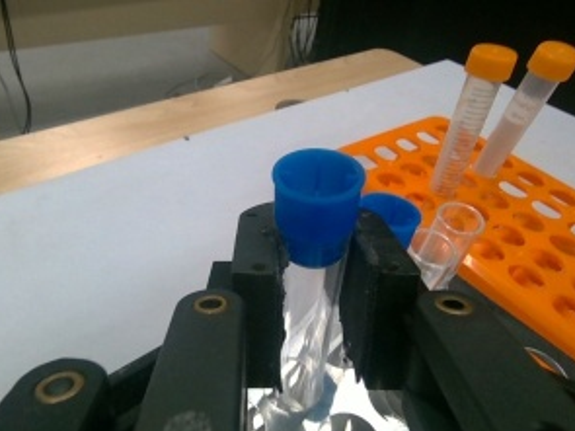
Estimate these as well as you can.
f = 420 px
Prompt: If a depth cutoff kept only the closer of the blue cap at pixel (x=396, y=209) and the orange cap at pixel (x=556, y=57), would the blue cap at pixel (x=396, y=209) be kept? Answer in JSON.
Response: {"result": "yes"}

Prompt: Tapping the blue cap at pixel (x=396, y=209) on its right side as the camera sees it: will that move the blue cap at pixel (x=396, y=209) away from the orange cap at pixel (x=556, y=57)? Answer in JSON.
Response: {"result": "yes"}

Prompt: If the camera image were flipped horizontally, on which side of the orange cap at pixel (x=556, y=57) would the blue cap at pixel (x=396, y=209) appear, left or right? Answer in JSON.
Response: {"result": "right"}

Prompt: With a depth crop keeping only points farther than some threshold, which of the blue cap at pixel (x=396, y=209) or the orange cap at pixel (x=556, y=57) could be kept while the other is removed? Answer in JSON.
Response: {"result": "the orange cap"}

